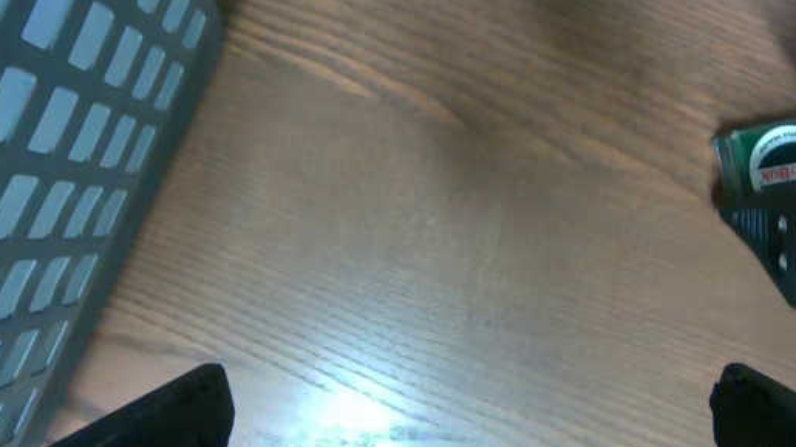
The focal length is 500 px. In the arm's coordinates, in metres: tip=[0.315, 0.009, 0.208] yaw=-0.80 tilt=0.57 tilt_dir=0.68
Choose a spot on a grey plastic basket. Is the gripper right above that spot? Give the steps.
Grey plastic basket: at (98, 31)
Where the gripper would land: (443, 307)
Error right in the image ≈ -0.142 m
Error up in the image ≈ 0.116 m
Image right, in the arm's axes = (cos(yaw), sin(yaw)) = (cos(-0.80), sin(-0.80)) = (0.697, -0.717)
Image up, in the arm's axes = (-sin(yaw), cos(yaw)) = (0.717, 0.697)
Move = error right * image right + error up * image up = -0.142 * (0.697, -0.717) + 0.116 * (0.717, 0.697) = (-0.016, 0.183) m
Target = tip + move = (0.315, 0.009) + (-0.016, 0.183) = (0.299, 0.192) m
Distance to move = sqrt((-0.016)^2 + 0.183^2) = 0.184 m
Lined up (within 0.02 m)? 0.184 >= 0.02, so no
